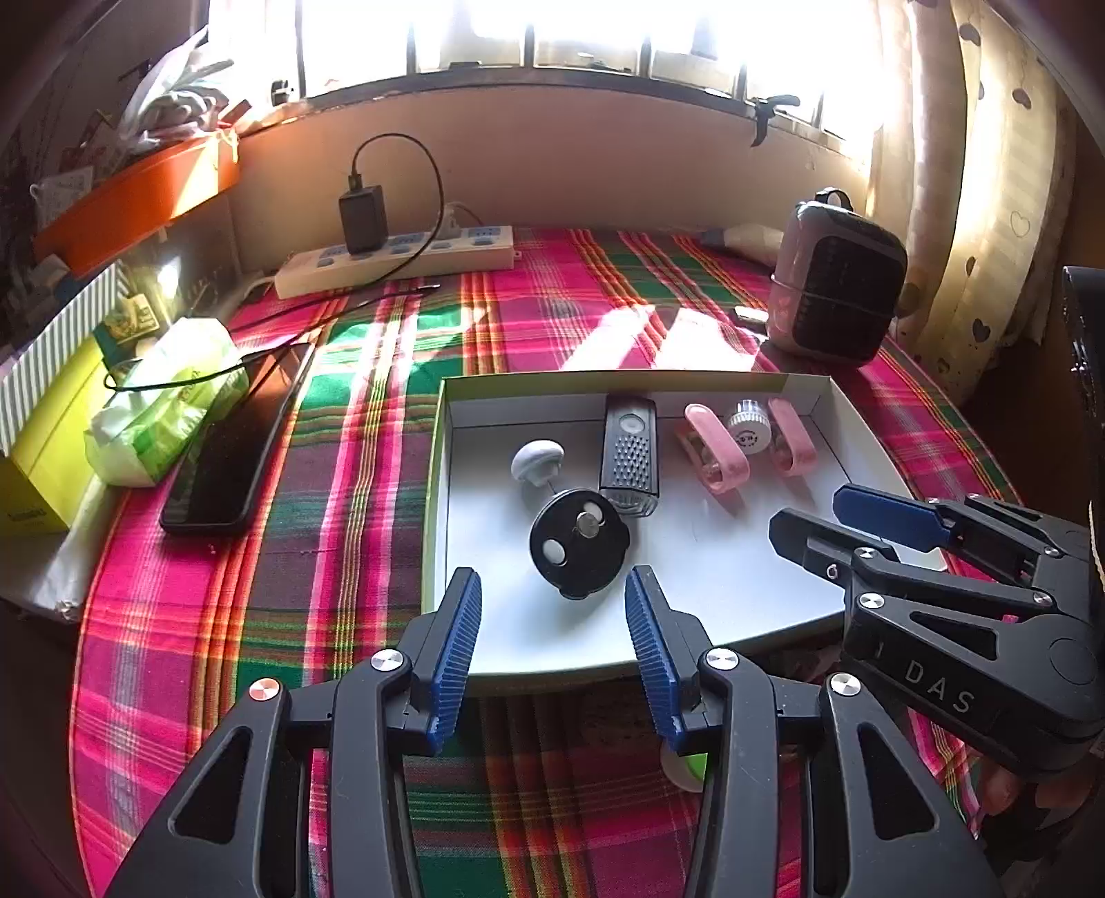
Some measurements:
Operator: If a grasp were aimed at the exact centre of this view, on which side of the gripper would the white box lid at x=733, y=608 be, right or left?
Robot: right
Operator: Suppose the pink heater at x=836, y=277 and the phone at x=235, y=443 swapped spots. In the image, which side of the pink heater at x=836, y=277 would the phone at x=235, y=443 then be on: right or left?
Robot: right
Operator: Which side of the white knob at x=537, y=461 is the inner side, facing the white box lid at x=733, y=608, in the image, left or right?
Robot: right
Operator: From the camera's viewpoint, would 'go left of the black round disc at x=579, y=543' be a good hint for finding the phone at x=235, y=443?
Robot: yes
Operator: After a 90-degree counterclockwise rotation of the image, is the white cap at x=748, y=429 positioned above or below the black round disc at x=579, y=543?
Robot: above
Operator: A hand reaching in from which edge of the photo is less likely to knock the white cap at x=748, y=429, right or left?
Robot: left
